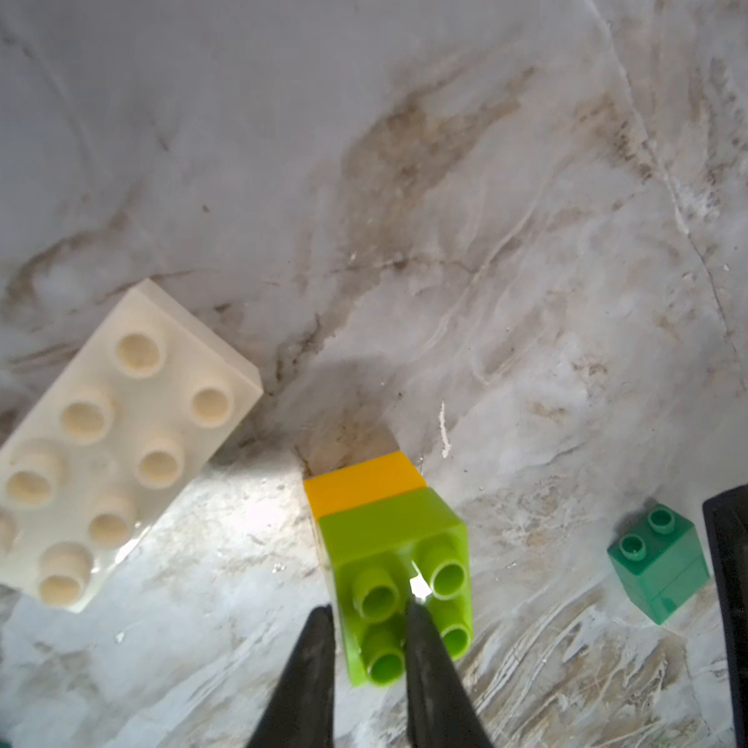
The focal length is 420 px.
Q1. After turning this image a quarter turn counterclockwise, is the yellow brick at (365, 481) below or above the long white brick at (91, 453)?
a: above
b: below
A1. a: above

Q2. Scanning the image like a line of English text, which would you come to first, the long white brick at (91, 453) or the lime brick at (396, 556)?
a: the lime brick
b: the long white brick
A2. b: the long white brick

